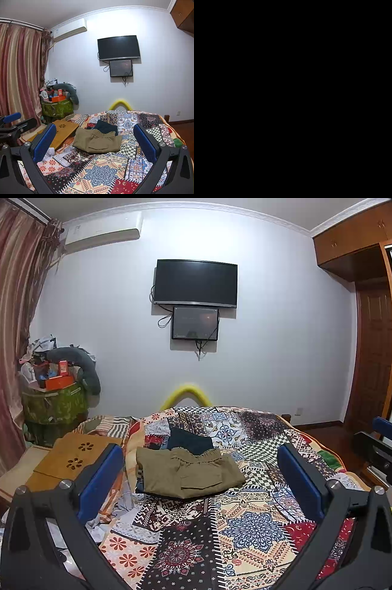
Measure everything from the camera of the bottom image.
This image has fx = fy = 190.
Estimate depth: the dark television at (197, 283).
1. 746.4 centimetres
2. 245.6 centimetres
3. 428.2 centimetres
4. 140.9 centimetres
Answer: 4
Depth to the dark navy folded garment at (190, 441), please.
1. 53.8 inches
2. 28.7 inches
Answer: 2
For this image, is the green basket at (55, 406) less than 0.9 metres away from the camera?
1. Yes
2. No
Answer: 2
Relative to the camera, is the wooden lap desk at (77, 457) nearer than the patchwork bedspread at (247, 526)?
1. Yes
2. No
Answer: 2
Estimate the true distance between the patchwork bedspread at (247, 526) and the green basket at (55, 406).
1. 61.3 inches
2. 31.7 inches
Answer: 1
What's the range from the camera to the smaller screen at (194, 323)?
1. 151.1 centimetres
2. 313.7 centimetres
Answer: 1
